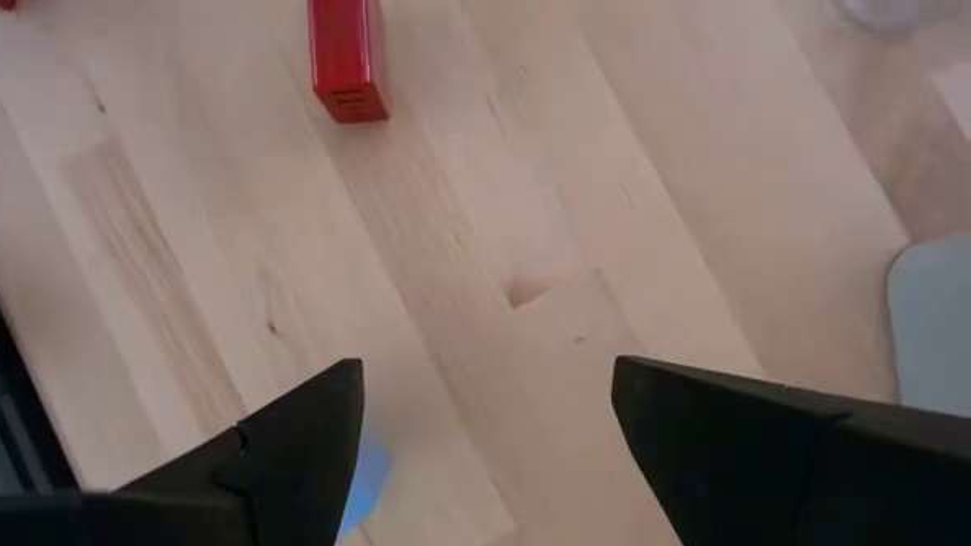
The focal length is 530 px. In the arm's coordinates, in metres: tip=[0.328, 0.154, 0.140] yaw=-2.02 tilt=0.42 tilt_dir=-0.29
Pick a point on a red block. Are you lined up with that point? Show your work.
Red block: pixel (347, 58)
Spot straight below the gripper: (489, 348)
Offset right in the picture ~ -0.061 m
Offset up in the picture ~ 0.125 m
Picture right, in the arm's axes = (cos(yaw), sin(yaw)) = (cos(-2.02), sin(-2.02)) = (-0.434, -0.901)
Picture up, in the arm's axes = (-sin(yaw), cos(yaw)) = (0.901, -0.434)
Move = offset right * picture right + offset up * picture up = -0.061 * (-0.434, -0.901) + 0.125 * (0.901, -0.434) = (0.139, 0.001) m
Goal = tip + move = (0.328, 0.154) + (0.139, 0.001) = (0.467, 0.155) m
Distance to move = sqrt(0.139**2 + 0.001**2) = 0.139 m
Lined up (within 0.02 m)? 0.139 >= 0.02, so no
